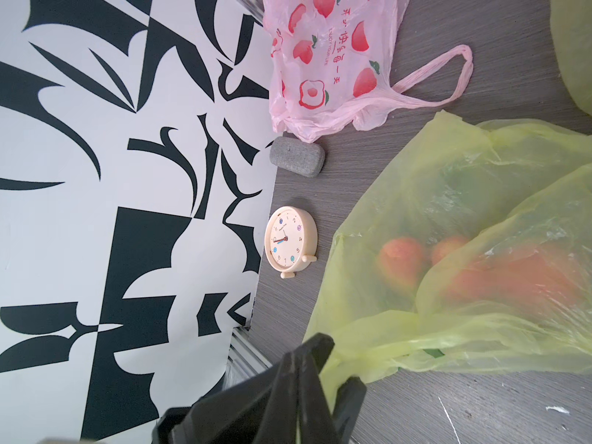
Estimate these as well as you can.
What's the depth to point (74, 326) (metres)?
That's 0.44 metres.
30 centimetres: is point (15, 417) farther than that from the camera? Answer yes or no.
yes
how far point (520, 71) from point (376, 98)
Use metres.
Roughly 0.17 metres in a straight line.
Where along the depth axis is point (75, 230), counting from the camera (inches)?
I'd estimate 17 inches.
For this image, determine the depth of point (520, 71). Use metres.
0.27 metres.
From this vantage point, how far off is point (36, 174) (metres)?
Its depth is about 0.39 metres.
